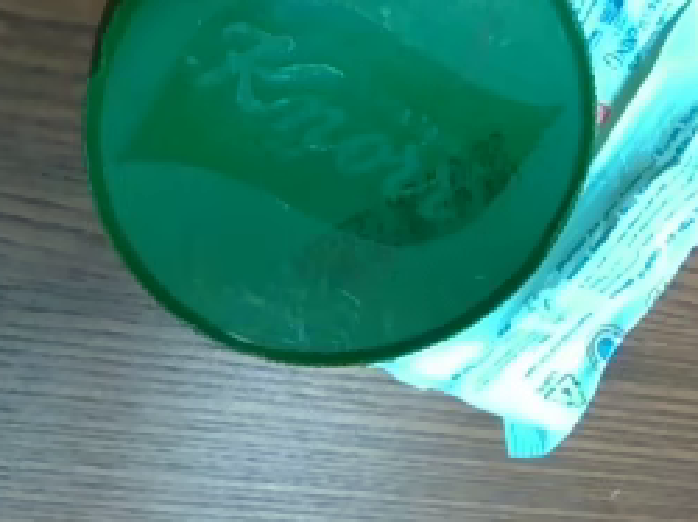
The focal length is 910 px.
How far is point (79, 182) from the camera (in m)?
0.20
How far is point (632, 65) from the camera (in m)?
0.18
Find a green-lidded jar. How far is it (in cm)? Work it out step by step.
Location: (339, 101)
Edge pixels: (99, 46), (579, 184)
Size in the image = sqrt((579 - 99)**2 + (184 - 46)**2) = 499 px
Actual size ~ 6.4 cm
Depth = focal length * actual size / size in the image = 910 * 6.4 / 499 = 11.7 cm
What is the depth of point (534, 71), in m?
0.12
